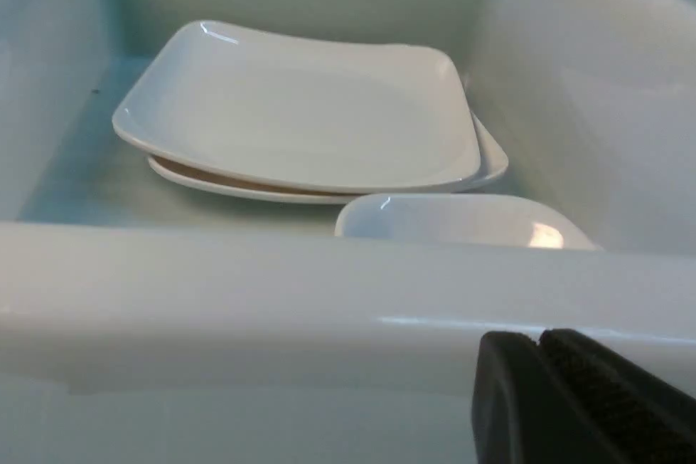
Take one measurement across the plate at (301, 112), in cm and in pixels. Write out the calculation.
Actual span ~ 25.1 cm
Opposite edges: (125, 96), (496, 142)
Span in pixels = sqrt((496 - 125)**2 + (142 - 96)**2) = 374 px
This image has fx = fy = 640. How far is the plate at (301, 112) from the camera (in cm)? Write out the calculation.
Depth = focal length * actual span / span in pixels = 640 * 25.1 / 374 = 43.0 cm
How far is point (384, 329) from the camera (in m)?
0.13
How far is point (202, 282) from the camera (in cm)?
13.6
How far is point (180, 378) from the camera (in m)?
0.14
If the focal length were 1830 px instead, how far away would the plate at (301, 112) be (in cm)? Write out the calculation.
Depth = focal length * actual span / span in pixels = 1830 * 25.1 / 374 = 122.8 cm
